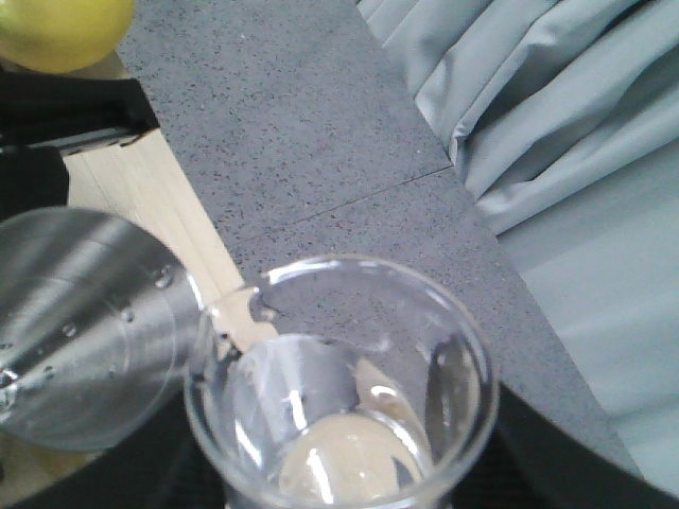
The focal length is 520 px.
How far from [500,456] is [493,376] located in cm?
2.0

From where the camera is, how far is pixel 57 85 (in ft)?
0.497

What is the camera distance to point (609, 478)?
6.7 centimetres

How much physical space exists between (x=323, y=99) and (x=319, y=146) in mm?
56

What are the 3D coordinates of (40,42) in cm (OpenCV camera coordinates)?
(-12.2, -8.1, 21.2)

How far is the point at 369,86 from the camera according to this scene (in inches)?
19.64

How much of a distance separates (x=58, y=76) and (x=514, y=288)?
1.455 feet

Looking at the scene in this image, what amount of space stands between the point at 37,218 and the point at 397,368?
0.078 metres

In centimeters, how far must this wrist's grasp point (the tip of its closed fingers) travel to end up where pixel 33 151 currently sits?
9.5

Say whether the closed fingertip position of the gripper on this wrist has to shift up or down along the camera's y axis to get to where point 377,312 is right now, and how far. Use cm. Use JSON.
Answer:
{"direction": "up", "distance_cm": 1.7}

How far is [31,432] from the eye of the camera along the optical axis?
93 mm

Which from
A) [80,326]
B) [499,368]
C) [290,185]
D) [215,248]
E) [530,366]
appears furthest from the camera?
[530,366]

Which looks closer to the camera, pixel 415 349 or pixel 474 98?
pixel 415 349

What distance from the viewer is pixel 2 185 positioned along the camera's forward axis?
12.2 cm

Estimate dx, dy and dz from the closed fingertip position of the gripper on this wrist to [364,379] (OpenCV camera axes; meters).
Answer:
(0.004, -0.001, 0.001)

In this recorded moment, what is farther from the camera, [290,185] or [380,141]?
[380,141]

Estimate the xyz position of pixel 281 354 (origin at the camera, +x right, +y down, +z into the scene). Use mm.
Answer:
(-13, 24, 112)

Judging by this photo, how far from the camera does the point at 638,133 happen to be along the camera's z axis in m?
0.430

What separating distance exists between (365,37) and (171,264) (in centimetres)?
47.9

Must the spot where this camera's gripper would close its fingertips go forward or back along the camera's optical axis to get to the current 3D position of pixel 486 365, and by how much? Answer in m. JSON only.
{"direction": "back", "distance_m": 0.022}

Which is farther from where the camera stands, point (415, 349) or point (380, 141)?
point (380, 141)

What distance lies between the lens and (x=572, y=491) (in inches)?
2.49

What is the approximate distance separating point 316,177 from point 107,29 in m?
0.181

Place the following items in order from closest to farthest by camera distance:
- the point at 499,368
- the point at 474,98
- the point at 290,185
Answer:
the point at 290,185 → the point at 499,368 → the point at 474,98

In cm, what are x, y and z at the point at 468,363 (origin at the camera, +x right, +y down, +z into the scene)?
(2.3, 2.2, 9.7)

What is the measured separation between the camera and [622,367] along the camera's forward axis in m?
0.497

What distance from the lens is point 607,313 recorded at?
49.8 centimetres
